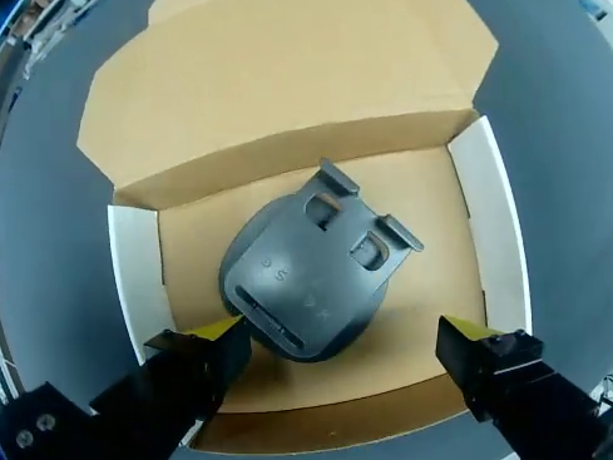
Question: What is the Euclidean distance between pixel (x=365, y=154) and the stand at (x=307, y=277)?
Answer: 75 mm.

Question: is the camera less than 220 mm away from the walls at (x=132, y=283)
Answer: Yep.

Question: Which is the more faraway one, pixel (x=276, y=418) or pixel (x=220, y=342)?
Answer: Pixel (x=276, y=418).

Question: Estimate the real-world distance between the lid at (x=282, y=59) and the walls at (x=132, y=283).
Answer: 143 mm.

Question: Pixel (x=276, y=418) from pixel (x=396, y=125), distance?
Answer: 177 mm.

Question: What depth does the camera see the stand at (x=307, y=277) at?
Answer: 125 mm.

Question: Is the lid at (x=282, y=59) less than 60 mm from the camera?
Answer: Nope.

